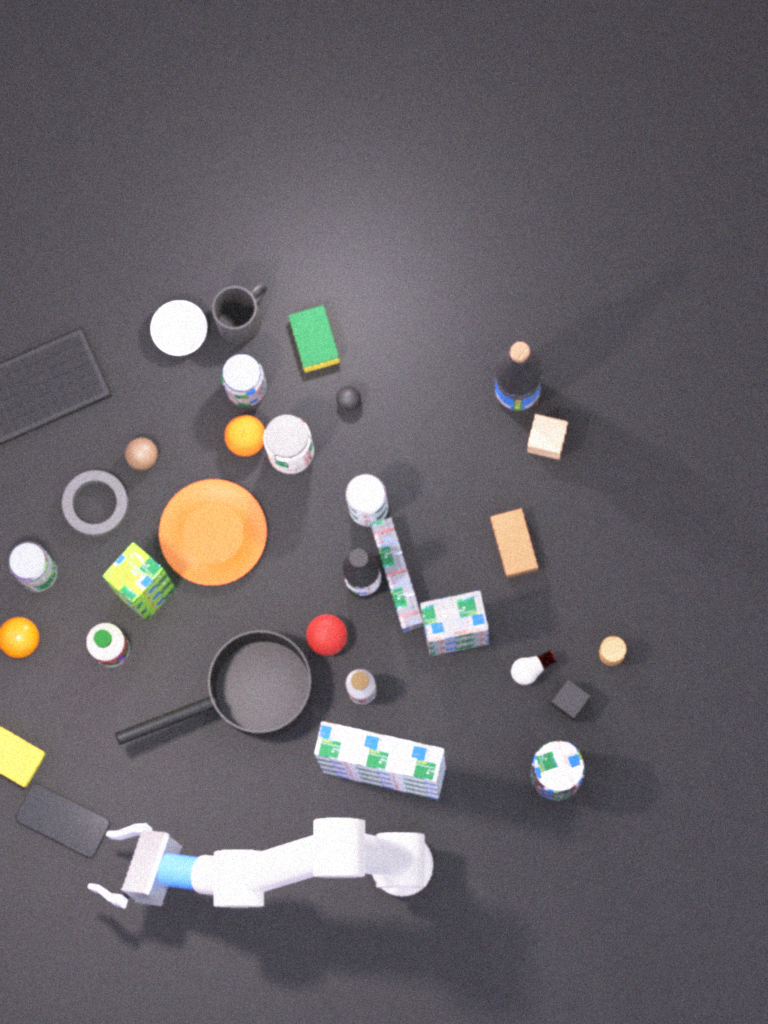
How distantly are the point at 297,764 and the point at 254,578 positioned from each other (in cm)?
32.4

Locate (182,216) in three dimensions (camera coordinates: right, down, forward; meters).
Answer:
(-0.350, -0.513, 4.981)

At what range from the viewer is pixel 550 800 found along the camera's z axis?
4767 millimetres

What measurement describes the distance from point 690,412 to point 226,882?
114.3 cm

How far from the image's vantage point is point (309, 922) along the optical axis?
4741mm

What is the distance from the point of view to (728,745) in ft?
15.67

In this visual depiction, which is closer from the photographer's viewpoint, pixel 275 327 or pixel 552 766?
pixel 552 766

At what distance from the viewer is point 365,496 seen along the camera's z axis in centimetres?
475.1

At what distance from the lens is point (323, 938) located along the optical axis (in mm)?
4736

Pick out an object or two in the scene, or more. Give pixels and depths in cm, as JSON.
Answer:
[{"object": "bottle", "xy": [361, 686], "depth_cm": 469.0}, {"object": "box", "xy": [455, 623], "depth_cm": 466.3}]

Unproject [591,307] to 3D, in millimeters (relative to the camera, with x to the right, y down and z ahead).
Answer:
(356, -351, 4927)

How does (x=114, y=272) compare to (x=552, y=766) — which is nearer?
(x=552, y=766)

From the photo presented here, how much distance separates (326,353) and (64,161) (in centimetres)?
58.5

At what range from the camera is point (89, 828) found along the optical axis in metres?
4.77

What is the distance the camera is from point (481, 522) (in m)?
4.86

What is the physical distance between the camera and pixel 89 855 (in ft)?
15.63

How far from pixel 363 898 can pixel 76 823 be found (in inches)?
19.45
